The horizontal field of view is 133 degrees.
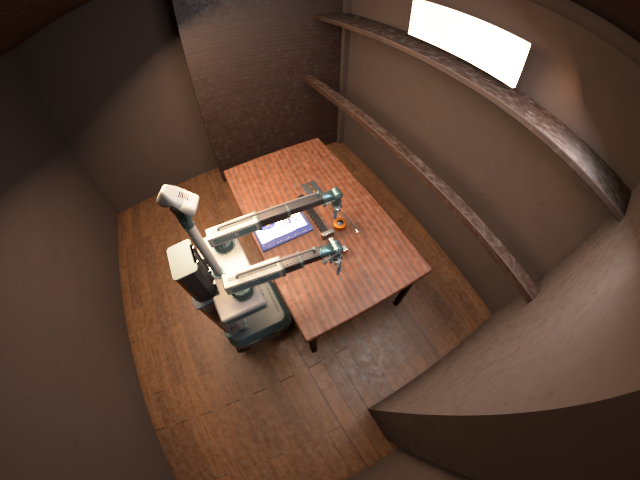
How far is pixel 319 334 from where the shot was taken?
157.1 centimetres

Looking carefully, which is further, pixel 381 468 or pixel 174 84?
pixel 174 84

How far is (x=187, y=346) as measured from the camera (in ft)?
7.168

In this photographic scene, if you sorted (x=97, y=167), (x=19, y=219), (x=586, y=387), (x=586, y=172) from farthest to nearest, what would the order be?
1. (x=97, y=167)
2. (x=19, y=219)
3. (x=586, y=172)
4. (x=586, y=387)

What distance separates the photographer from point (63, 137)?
1914 mm

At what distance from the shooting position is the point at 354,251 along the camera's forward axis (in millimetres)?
1890

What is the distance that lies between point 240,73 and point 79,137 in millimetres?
1951

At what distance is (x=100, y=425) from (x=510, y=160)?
134.37 inches

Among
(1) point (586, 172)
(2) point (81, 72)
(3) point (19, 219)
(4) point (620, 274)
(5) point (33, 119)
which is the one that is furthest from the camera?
(2) point (81, 72)

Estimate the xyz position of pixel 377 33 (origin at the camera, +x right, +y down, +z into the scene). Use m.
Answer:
(0.442, -1.589, 1.667)

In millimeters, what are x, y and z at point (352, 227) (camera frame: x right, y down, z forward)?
(238, -92, 2004)

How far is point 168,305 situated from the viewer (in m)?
2.399

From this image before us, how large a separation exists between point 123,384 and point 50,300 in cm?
94.5

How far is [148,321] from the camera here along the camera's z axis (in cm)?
229.2

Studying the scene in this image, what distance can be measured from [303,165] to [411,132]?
3.634 feet

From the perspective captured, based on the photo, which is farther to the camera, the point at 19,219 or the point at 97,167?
the point at 97,167

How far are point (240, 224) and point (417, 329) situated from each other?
178.1cm

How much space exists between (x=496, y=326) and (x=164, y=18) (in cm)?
380.1

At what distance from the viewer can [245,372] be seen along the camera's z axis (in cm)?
208.5

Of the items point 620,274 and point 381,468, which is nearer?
point 620,274

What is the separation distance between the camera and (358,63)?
102.23 inches

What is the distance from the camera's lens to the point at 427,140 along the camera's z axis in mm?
2292

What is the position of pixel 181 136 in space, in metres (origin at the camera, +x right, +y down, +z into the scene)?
(-1.666, -1.245, 2.856)
